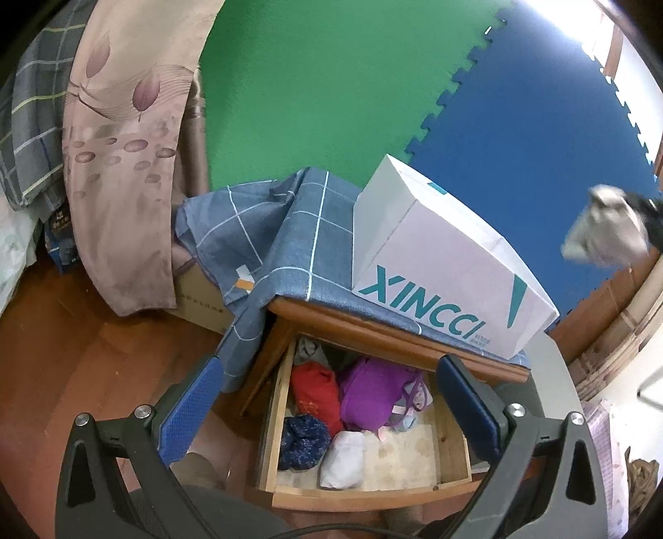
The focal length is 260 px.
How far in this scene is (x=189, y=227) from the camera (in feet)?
1.581

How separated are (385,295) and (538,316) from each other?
22.5cm

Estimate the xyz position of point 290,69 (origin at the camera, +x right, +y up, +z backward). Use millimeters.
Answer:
(-92, 494, -437)

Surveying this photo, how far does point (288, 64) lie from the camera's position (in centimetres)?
42.7

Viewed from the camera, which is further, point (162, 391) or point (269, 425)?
point (162, 391)

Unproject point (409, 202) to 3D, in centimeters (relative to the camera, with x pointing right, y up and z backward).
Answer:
(6.7, 6.6, -20.1)

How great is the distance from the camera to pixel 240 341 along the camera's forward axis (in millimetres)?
281

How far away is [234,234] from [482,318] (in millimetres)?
457

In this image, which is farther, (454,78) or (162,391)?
(162,391)

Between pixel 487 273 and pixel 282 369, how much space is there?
11.54 inches

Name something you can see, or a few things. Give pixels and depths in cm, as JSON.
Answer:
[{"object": "white XINCCI box", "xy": [447, 274], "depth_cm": 23.2}, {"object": "checked blue cloth", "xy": [289, 244], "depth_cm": 27.8}]

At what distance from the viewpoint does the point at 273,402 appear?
1.078 feet

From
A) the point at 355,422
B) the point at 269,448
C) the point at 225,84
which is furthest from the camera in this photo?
the point at 225,84

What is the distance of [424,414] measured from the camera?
46.5 centimetres

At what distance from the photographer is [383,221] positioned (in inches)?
9.73

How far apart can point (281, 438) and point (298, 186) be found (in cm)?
45.4

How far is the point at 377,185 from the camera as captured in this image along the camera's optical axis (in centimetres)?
33.3

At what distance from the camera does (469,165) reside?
52.2cm
